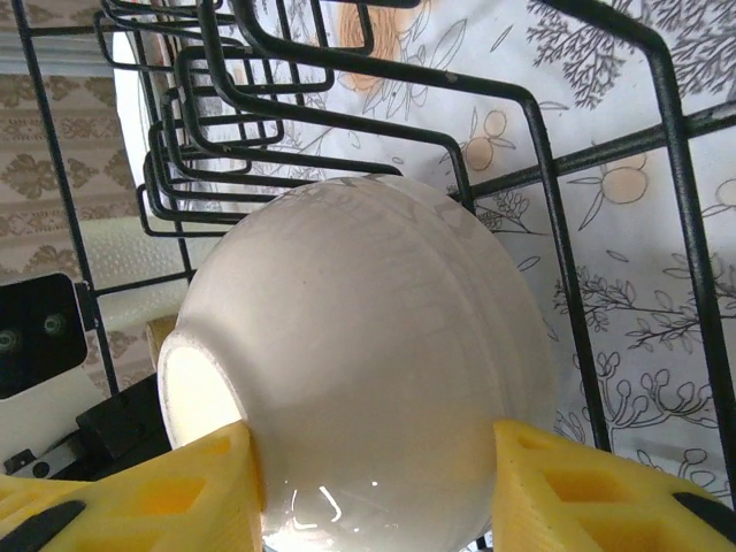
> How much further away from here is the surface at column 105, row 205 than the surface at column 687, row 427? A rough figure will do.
About 25 in
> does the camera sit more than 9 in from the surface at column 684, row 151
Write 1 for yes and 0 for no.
0
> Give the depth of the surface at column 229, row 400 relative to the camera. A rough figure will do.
About 4 in
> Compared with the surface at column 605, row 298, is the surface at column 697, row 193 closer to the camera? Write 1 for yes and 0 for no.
1
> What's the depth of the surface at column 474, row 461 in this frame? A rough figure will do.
About 3 in
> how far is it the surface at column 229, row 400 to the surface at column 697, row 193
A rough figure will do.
About 4 in
